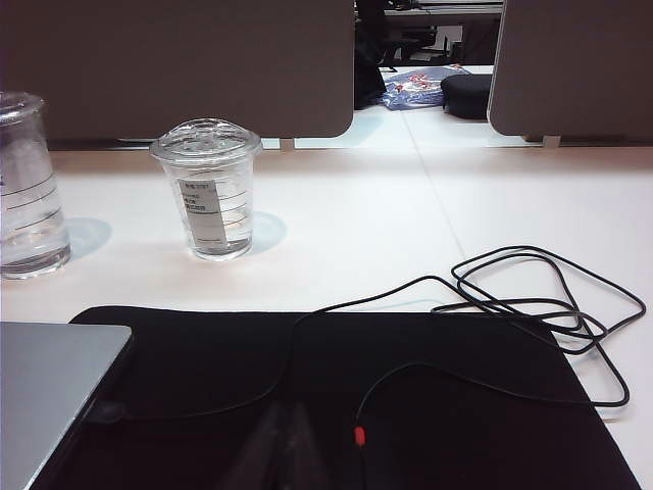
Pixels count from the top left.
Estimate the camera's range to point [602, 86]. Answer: 65.1 cm
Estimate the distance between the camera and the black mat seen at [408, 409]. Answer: 27.9 cm
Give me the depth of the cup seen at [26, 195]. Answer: 39.0 cm
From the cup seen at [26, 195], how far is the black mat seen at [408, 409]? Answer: 35.1 cm
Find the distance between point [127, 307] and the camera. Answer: 36.9 cm
